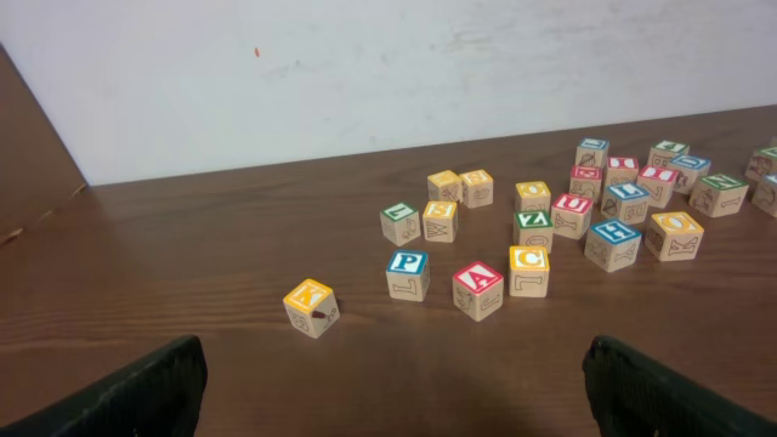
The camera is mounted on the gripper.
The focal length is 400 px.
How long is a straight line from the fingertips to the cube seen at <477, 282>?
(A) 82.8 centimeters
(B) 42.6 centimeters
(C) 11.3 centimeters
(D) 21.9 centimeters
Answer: D
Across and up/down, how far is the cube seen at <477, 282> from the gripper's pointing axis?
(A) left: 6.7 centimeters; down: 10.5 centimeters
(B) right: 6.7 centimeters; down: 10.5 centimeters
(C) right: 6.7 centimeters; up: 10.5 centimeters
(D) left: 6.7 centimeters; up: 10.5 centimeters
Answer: B
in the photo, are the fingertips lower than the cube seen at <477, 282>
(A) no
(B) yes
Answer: B
